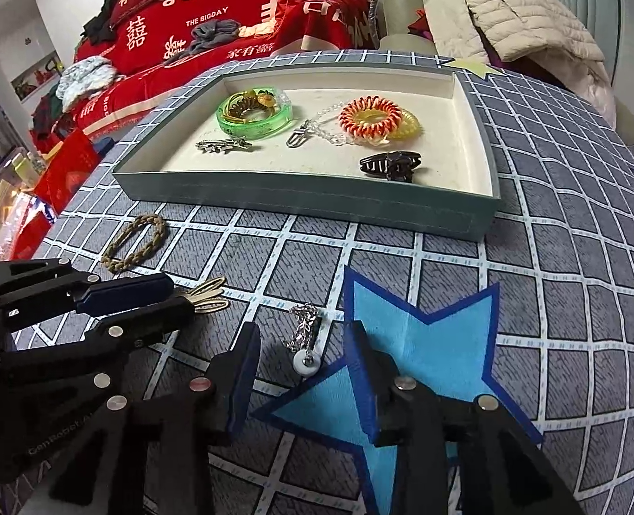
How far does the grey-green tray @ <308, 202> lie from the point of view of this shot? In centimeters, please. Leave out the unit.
16.6
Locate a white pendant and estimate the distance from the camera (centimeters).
<305, 365>, 12.1 centimetres
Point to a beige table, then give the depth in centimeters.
can't see any beige table
